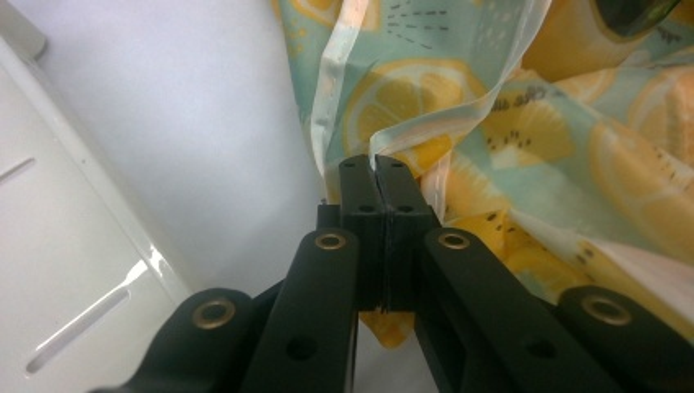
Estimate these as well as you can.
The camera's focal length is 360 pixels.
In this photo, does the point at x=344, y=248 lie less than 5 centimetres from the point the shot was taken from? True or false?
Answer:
false
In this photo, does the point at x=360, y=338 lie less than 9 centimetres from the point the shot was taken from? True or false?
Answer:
false
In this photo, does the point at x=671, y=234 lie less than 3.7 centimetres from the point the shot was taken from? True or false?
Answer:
false
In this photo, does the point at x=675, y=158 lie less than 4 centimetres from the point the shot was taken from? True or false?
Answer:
false
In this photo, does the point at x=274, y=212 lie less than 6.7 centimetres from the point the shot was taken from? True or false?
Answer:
false
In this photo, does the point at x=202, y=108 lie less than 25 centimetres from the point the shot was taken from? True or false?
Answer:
true
